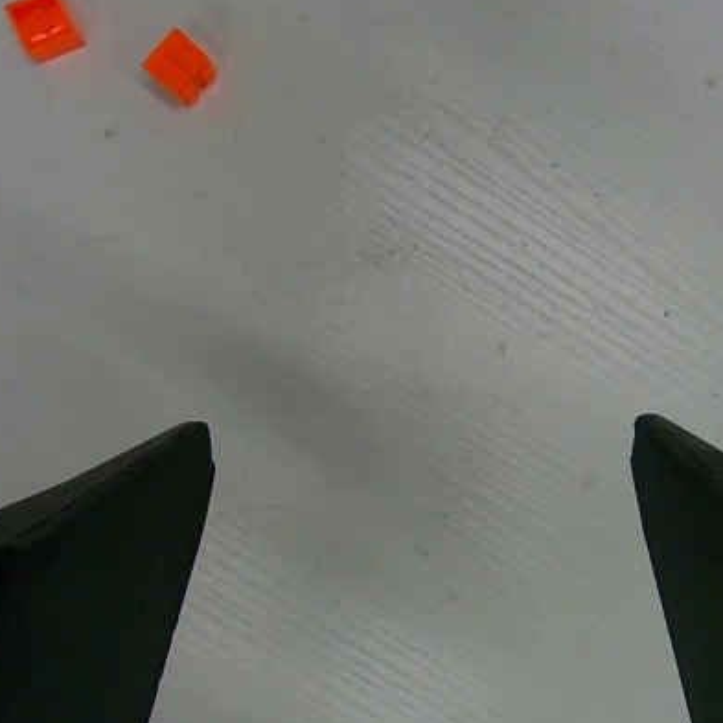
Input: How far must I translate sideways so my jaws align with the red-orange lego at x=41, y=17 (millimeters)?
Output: Approximately 118 millimetres left.
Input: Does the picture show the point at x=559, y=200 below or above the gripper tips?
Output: The point at x=559, y=200 appears above the gripper tips in the picture.
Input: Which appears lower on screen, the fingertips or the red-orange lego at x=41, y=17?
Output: In the shot, the fingertips appear lower than the red-orange lego at x=41, y=17.
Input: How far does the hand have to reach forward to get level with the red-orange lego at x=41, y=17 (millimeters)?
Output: About 136 millimetres.
